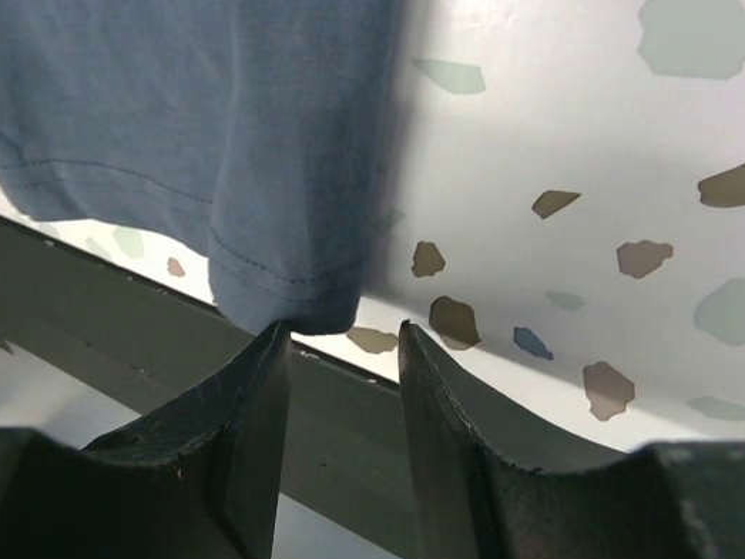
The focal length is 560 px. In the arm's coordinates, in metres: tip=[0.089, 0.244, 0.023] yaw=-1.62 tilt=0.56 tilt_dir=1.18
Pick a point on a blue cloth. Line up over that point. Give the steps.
Blue cloth: at (171, 76)
Spot straight below the gripper: (353, 324)
Offset right in the image ≈ -0.054 m
Offset up in the image ≈ 0.057 m
Image right, in the arm's axes = (cos(yaw), sin(yaw)) = (cos(-1.62), sin(-1.62)) = (-0.049, -0.999)
Image up, in the arm's axes = (-sin(yaw), cos(yaw)) = (0.999, -0.049)
Move = offset right × image right + offset up × image up = -0.054 × (-0.049, -0.999) + 0.057 × (0.999, -0.049) = (0.060, 0.051) m
New position = tip + move = (0.089, 0.244) + (0.060, 0.051) = (0.149, 0.295) m
Length of the move = √(0.060² + 0.051²) = 0.079 m
Already lined up (within 0.02 m)? 0.079 ≥ 0.02, so no
